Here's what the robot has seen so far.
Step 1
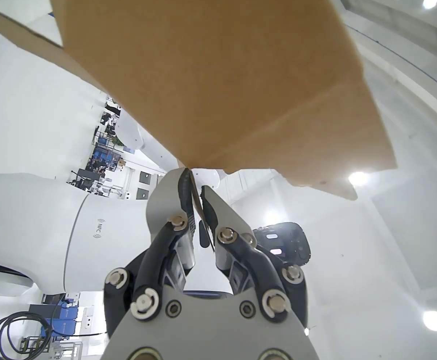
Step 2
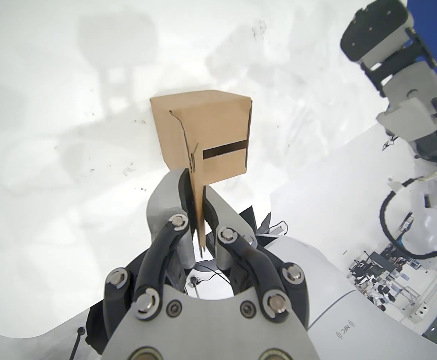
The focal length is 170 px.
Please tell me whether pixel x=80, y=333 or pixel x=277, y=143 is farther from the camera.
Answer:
pixel x=80, y=333
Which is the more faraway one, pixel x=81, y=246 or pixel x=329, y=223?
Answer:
pixel x=329, y=223
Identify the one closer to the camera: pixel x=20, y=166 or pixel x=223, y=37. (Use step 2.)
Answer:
pixel x=20, y=166
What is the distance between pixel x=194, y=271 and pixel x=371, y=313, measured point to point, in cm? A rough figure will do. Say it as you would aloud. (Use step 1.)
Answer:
four hundred fifteen centimetres
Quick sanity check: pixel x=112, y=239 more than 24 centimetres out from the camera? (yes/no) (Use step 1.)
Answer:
yes
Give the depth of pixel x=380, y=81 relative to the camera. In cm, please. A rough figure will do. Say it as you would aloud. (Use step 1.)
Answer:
four hundred twenty-four centimetres
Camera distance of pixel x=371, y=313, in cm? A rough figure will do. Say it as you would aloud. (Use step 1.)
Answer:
two hundred seventy-one centimetres
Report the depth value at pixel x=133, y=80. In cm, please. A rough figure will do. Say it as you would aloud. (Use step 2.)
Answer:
eighteen centimetres
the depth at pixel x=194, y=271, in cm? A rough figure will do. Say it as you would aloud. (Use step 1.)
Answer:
thirty-seven centimetres
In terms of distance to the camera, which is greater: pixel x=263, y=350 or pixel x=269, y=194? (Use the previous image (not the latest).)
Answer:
pixel x=269, y=194
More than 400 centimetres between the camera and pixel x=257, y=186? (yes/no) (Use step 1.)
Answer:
yes
